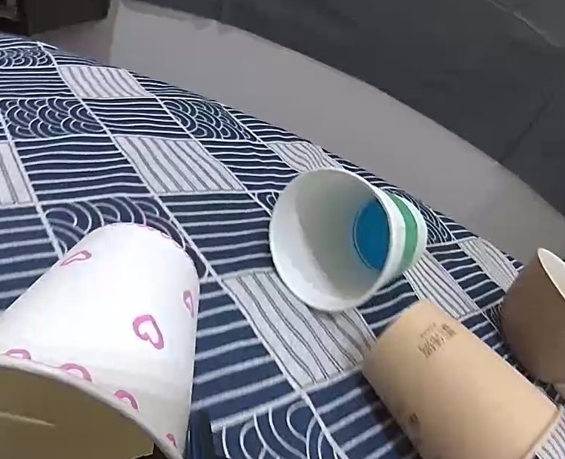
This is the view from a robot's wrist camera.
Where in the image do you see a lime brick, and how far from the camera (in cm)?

I can't spot any lime brick.

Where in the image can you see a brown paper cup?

x=456, y=406

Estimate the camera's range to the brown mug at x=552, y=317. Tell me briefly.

I'd say 28.5 cm.

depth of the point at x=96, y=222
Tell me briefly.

Close to 23.0 cm.

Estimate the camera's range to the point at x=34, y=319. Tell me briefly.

Roughly 8.8 cm from the viewpoint.

